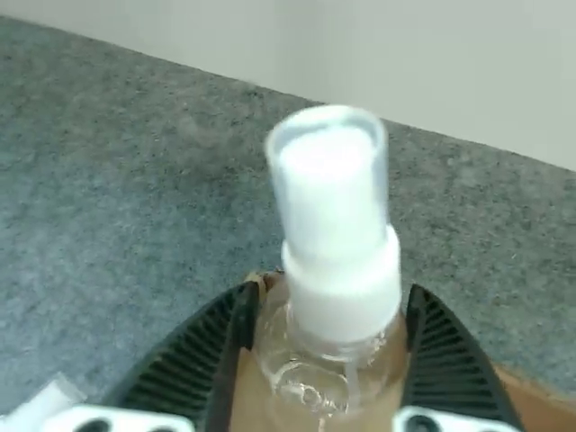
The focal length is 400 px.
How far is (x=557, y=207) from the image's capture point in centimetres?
22.8

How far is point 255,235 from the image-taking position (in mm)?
222

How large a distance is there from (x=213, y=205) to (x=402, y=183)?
111 mm

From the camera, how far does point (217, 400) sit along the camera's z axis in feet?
0.284

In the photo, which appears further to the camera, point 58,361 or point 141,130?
point 141,130

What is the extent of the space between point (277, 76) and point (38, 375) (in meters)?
0.219

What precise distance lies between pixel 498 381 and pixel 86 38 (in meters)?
0.363

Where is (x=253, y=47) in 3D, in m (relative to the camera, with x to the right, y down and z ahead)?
(-0.030, -0.112, 0.269)

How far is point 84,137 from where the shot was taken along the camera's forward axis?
0.264 metres

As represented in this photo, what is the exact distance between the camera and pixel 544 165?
0.244 m

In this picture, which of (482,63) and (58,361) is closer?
(58,361)

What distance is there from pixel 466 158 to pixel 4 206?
0.274 m

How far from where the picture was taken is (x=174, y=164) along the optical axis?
251 mm

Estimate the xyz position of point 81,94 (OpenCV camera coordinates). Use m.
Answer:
(-0.152, -0.085, 0.286)

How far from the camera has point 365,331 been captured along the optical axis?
4.24 inches

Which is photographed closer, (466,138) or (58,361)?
(58,361)

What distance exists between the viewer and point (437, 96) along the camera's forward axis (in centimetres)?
24.2
